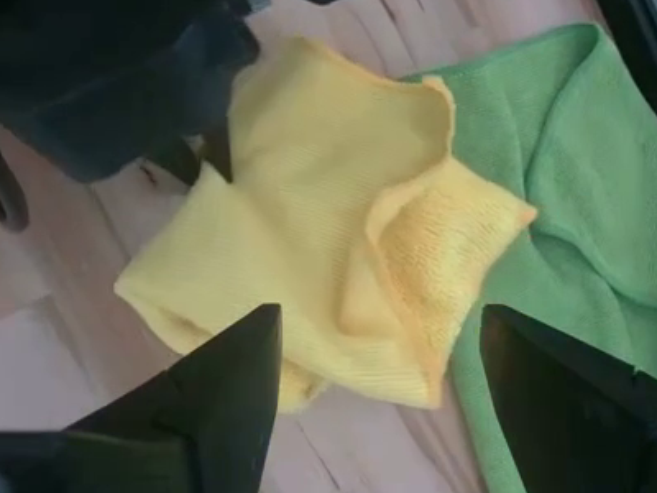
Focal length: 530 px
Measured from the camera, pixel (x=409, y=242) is 9.2 inches away.
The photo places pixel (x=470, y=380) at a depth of 10.9 inches.
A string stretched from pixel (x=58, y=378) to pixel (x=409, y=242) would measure 6.2 inches.
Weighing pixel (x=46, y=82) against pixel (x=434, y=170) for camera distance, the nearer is pixel (x=46, y=82).
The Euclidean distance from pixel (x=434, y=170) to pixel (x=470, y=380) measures 4.6 inches.
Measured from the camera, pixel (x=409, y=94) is 9.4 inches away.
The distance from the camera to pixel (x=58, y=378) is 8.7 inches.
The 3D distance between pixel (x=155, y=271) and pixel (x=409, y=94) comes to 5.3 inches.
